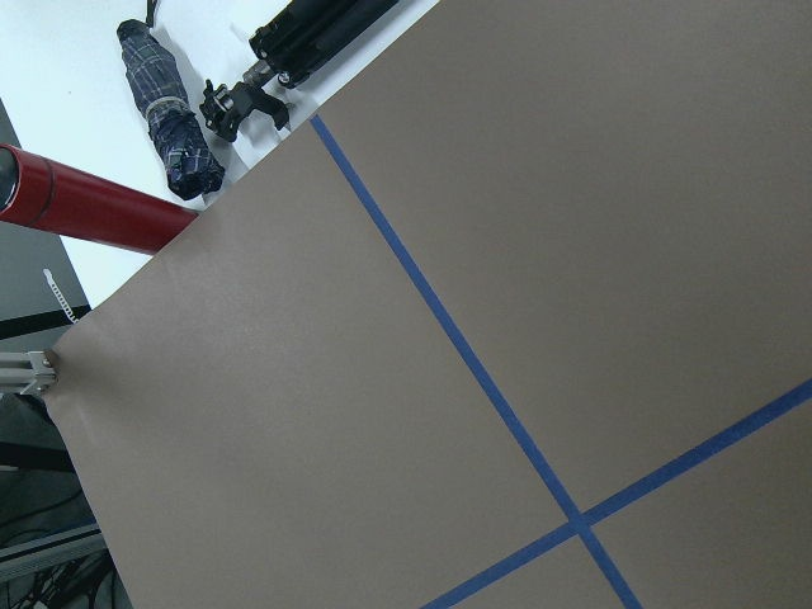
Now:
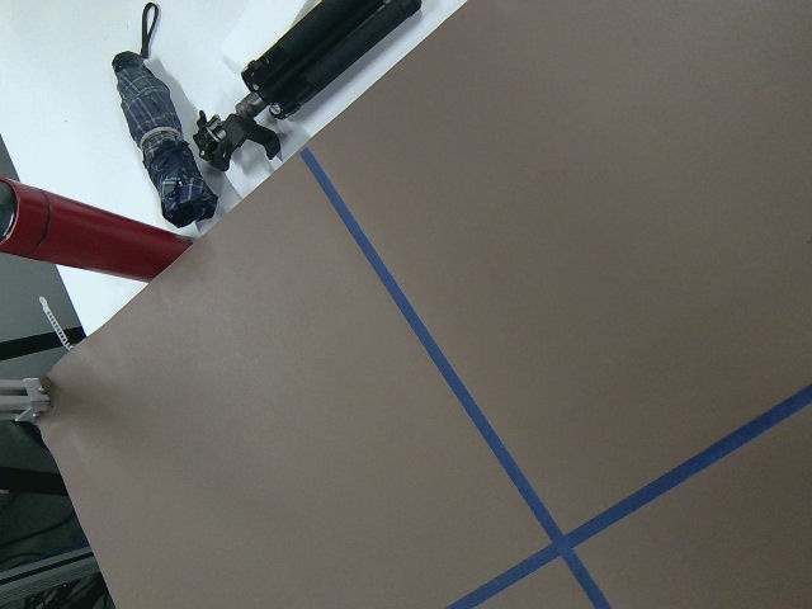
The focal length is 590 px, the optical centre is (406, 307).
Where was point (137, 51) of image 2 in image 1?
[142, 19]
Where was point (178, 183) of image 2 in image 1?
[184, 154]
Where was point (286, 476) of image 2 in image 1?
[295, 452]
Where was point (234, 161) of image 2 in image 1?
[241, 132]
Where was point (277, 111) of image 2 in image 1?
[285, 79]
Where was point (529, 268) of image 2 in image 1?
[548, 239]
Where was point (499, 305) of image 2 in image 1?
[516, 277]
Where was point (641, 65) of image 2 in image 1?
[668, 26]
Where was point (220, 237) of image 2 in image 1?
[227, 209]
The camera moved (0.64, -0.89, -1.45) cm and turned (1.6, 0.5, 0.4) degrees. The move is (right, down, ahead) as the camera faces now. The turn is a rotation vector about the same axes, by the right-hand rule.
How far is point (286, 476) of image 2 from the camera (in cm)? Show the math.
In image 1: (295, 452)
Lens distortion: small
Without the rotation = (295, 452) rotated by (-1.6, -0.5, -0.4) degrees = (290, 471)
Parallax in y = 471 - 476 = -5 px, too small to triangulate
Estimated depth ≈ 51.9 cm
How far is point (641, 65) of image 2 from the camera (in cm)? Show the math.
In image 1: (668, 26)
Lens distortion: small
Without the rotation = (668, 26) rotated by (-1.6, -0.5, -0.4) degrees = (657, 45)
Parallax in y = 45 - 65 = -20 px
Pixels from centre = 45 - 307 = -262 px
Depth = (focal length · move down - pixels from centre · move ahead) / parallax = (590 · (-0.89) - (-262) · (-1.45)) / (-20) = (-525.1 - 379.9) / (-20) = -905 / (-20) = 45.2 cm
